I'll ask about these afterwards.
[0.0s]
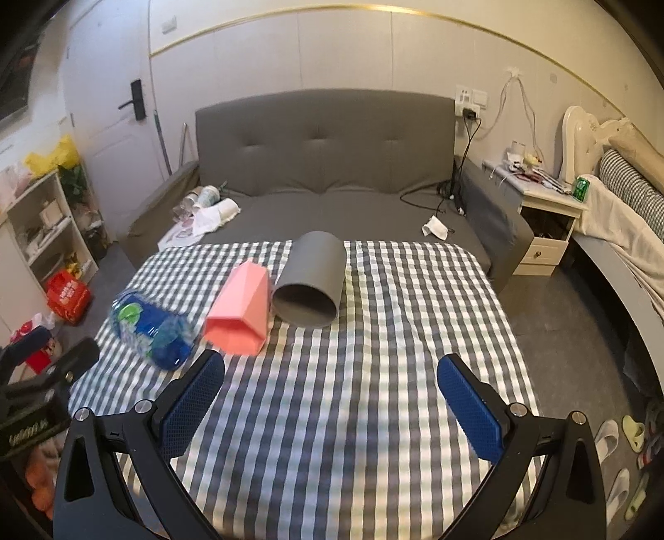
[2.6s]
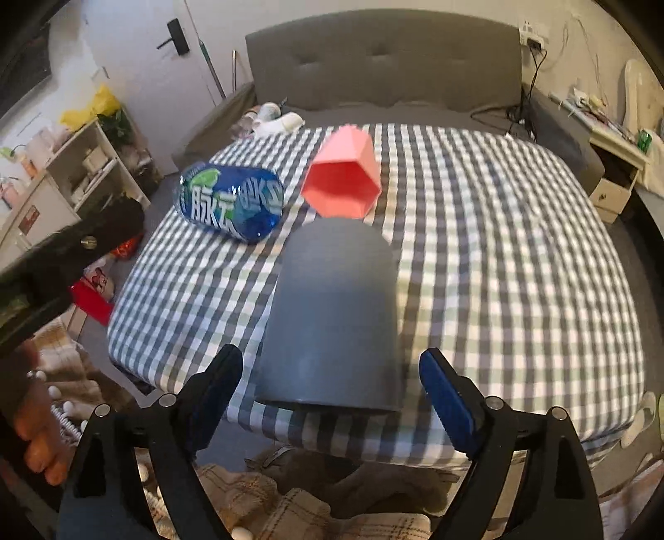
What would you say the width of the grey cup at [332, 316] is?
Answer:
I'd estimate 6.4 cm.
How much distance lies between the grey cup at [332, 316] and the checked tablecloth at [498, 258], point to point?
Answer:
My estimate is 16.0 cm.
